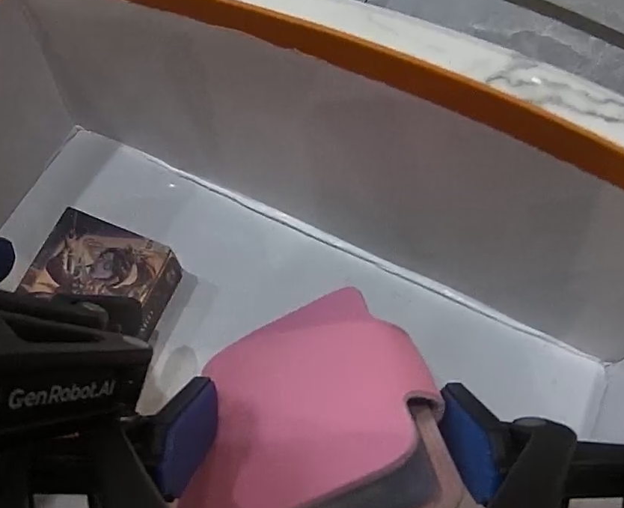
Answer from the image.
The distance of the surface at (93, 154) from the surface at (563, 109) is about 0.257 m.
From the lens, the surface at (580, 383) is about 0.213 m away.
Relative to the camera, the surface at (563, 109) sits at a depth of 0.289 m.
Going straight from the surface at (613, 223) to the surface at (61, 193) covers 0.242 m.
